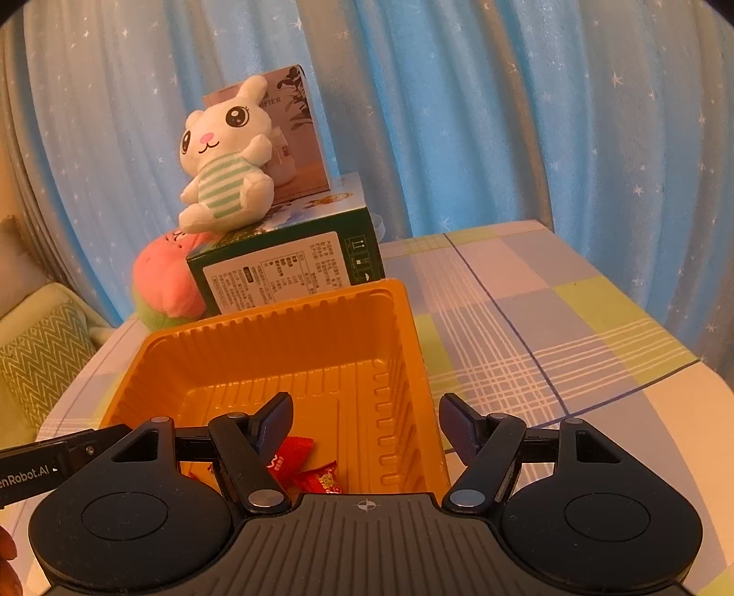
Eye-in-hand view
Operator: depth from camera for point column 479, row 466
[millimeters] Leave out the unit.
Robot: 68
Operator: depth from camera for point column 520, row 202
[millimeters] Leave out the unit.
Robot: 553
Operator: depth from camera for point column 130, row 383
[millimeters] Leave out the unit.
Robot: 267
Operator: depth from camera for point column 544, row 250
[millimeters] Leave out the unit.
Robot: 439
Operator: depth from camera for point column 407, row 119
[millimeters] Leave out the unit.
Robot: 548
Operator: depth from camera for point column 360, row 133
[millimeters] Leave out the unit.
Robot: 508
